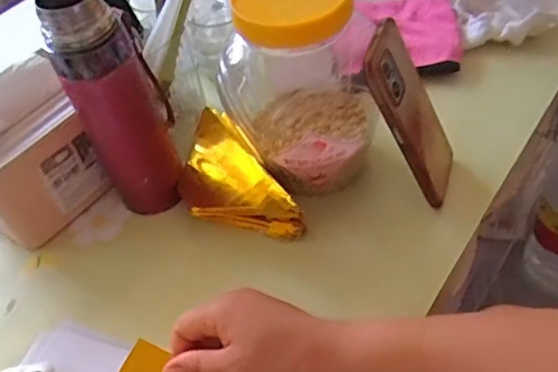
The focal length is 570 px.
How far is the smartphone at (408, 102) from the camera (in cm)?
49.6
